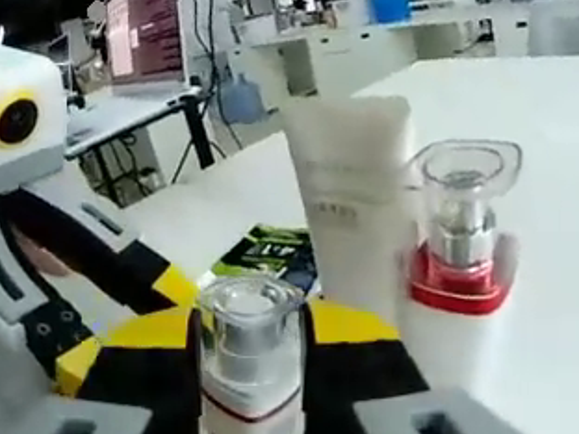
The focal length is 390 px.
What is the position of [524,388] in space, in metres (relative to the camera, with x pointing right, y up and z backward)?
(0.143, -0.114, -0.193)

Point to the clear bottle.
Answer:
(249, 403)

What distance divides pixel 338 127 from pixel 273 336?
0.249 feet

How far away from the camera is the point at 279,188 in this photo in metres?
0.527

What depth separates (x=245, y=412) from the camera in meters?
0.121

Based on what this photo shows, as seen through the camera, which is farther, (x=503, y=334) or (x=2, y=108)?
(x=503, y=334)

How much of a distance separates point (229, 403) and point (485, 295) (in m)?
0.090

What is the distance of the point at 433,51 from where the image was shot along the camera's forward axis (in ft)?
9.129

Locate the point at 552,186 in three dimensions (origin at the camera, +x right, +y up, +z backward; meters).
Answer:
(0.288, 0.017, -0.359)

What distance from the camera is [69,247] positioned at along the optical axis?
0.550 ft

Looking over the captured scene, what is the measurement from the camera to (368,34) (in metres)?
2.547

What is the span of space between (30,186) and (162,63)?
0.563 meters

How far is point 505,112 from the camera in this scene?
1.853 feet

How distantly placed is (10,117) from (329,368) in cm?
14.6

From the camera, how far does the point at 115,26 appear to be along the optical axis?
0.740 metres

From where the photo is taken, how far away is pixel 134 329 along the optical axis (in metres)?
0.093

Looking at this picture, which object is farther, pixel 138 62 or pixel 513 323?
pixel 138 62

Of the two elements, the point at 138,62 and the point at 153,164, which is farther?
the point at 153,164
